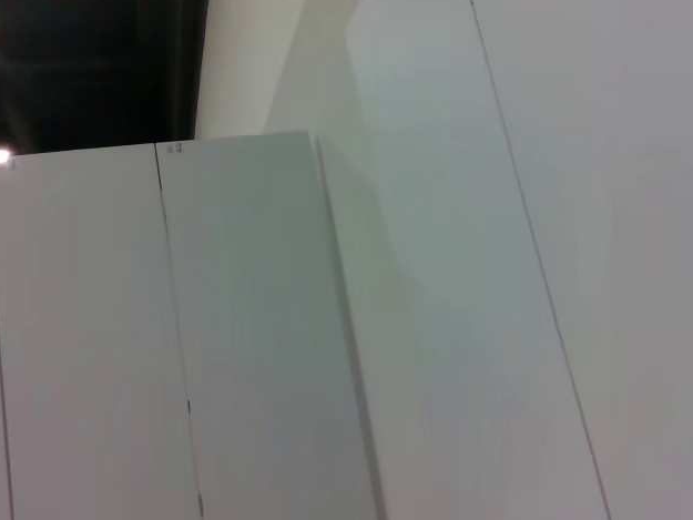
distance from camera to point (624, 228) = 0.56 m
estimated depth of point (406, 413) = 1.13 m
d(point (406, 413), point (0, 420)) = 0.76 m
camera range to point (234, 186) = 1.46 m
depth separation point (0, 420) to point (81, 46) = 2.64 m
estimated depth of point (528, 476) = 0.77 m
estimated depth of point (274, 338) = 1.38 m
